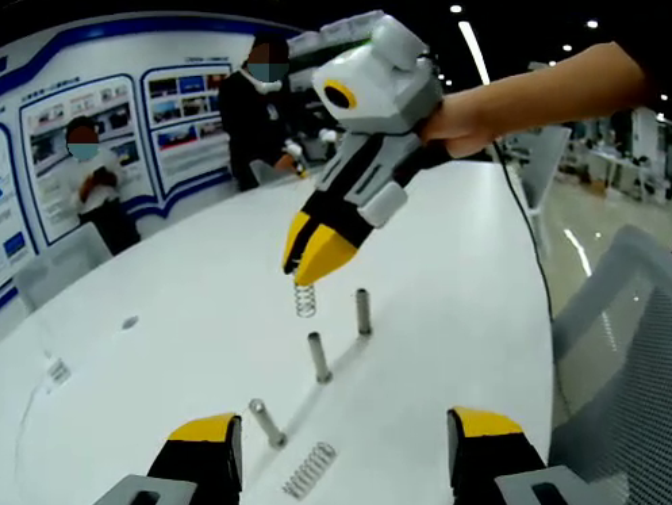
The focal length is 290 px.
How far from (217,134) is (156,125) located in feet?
2.021

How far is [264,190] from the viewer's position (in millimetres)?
1280

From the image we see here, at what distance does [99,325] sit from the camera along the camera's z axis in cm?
40.8

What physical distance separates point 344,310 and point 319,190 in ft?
0.635

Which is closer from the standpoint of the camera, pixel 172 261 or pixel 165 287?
pixel 165 287

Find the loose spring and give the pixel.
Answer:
(310, 469)

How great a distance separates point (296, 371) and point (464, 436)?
23.5cm

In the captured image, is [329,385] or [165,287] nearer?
[329,385]

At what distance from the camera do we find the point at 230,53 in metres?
2.181

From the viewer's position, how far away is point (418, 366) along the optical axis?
10.48 inches

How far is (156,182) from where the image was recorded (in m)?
1.894

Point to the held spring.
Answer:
(304, 298)

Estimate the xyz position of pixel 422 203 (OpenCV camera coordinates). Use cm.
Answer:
(23.8, -13.8, 76.3)

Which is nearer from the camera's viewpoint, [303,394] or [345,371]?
[303,394]

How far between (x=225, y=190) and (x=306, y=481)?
2654 mm

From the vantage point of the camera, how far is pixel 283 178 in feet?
5.005

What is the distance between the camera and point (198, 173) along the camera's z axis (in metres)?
2.220

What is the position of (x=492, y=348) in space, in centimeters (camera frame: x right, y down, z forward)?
(17.2, 10.1, 26.7)

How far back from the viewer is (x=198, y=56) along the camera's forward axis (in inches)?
75.01
